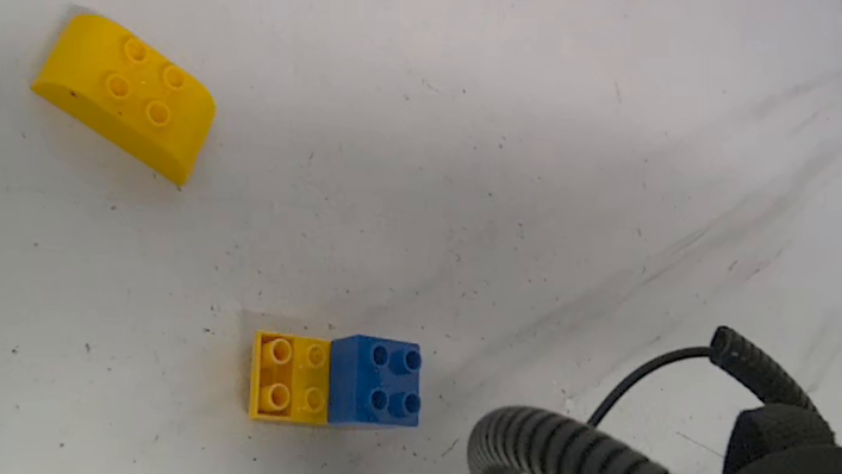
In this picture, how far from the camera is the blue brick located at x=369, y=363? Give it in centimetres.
~30.7cm
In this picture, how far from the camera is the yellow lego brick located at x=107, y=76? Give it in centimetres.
~28.6cm
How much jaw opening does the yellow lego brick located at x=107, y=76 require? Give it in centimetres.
~3.5cm
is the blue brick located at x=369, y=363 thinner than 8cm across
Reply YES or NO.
YES
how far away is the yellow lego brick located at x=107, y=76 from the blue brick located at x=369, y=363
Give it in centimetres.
~13.7cm
